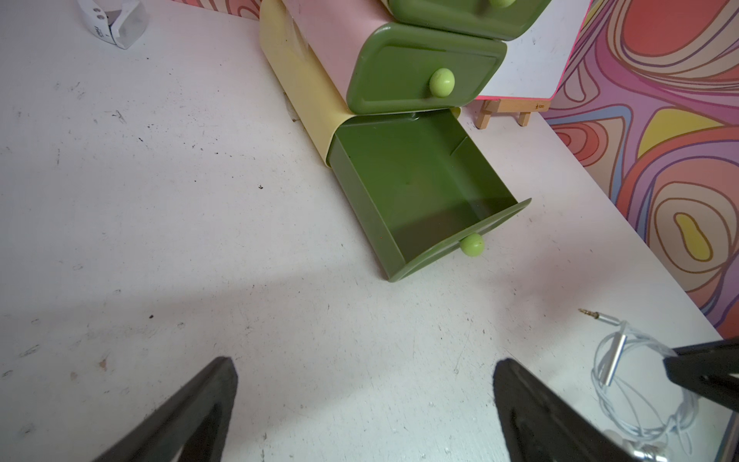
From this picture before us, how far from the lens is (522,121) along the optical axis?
22.25 inches

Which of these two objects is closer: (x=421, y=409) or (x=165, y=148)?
(x=421, y=409)

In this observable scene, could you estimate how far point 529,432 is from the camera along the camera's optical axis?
3.18 inches

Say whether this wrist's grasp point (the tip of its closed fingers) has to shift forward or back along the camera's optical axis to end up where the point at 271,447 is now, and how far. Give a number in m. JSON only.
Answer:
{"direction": "forward", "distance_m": 0.068}

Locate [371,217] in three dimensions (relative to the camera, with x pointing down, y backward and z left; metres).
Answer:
(-0.008, -0.233, 0.000)

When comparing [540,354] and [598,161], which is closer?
[540,354]

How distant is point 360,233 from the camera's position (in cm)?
26.8

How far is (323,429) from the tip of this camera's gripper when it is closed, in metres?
0.119

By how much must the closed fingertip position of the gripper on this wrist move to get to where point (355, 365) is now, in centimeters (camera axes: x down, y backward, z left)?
(5.3, -11.0, 1.3)

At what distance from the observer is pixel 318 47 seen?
227mm

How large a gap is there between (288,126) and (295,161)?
0.171 ft

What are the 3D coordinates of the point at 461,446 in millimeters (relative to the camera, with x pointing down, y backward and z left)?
(164, -206, -72)

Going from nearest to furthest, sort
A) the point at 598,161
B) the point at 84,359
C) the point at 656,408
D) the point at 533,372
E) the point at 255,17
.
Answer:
the point at 84,359 → the point at 533,372 → the point at 656,408 → the point at 255,17 → the point at 598,161

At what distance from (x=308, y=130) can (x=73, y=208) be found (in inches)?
7.72

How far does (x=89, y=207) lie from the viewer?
19.0 cm

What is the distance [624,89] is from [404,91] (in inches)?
25.52

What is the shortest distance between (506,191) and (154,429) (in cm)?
35.8

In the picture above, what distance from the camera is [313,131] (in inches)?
10.85

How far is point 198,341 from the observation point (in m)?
0.175

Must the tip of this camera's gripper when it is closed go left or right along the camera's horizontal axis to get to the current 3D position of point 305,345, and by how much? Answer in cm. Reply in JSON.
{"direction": "left", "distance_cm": 5.0}

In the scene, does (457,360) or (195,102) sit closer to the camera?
(457,360)

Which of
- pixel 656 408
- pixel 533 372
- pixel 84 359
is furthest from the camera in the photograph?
pixel 656 408

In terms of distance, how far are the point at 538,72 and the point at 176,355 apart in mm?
645

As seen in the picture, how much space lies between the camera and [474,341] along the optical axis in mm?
257

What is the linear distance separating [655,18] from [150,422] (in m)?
0.899

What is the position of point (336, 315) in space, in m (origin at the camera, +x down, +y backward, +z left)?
(0.070, -0.219, 0.029)

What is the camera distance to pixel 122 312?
16.8 cm
